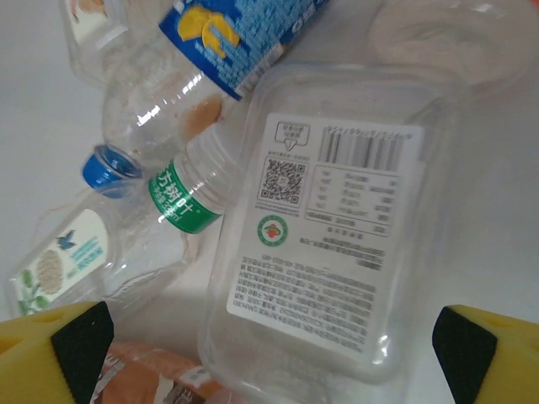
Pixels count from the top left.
Pushing the green-banded bottle at x=185, y=200 over toward the white-label bottle at x=80, y=252: left or right, camera view?
Answer: left
To push the green-banded bottle at x=185, y=200 away from the gripper, which side of it should your hand go on, right or left, as seen from the camera?
Answer: right
